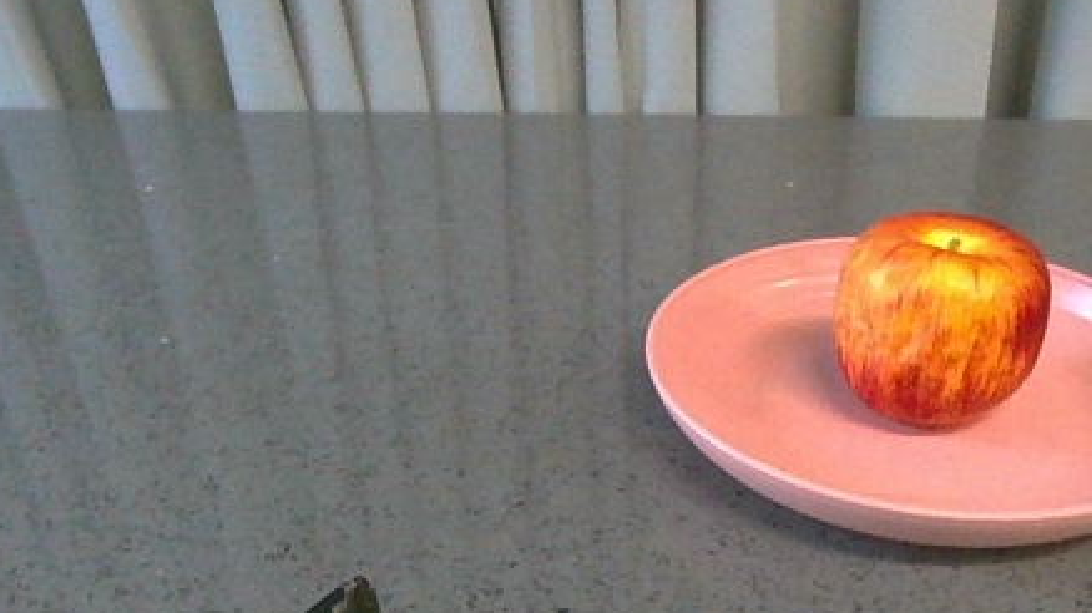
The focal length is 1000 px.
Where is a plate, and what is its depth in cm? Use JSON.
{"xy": [746, 394], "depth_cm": 35.5}
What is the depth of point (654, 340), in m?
0.34
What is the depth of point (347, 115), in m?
0.70
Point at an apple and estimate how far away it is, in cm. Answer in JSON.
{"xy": [943, 317], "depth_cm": 30.1}
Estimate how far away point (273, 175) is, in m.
0.59
